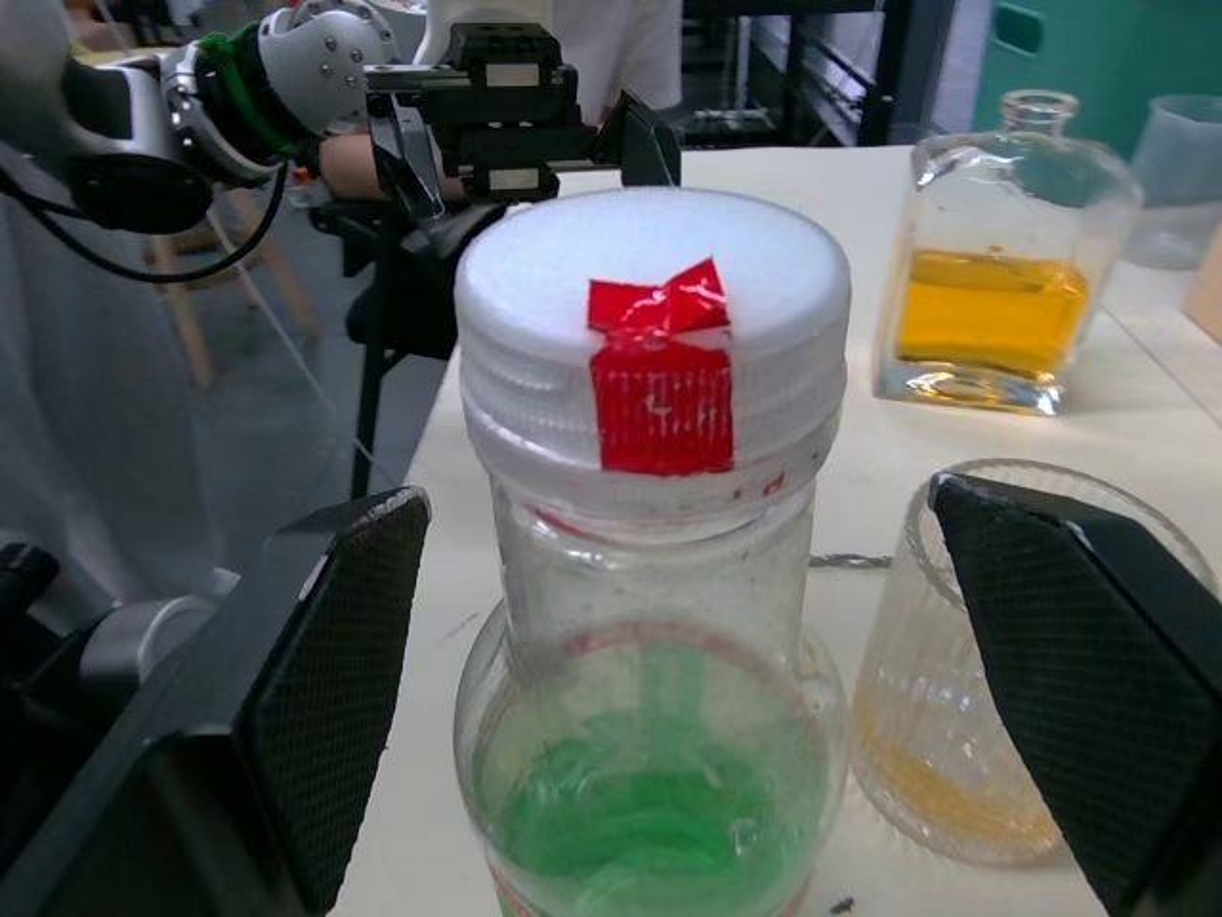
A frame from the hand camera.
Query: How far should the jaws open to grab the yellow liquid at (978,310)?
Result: about 76 mm
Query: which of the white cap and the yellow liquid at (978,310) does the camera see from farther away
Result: the yellow liquid
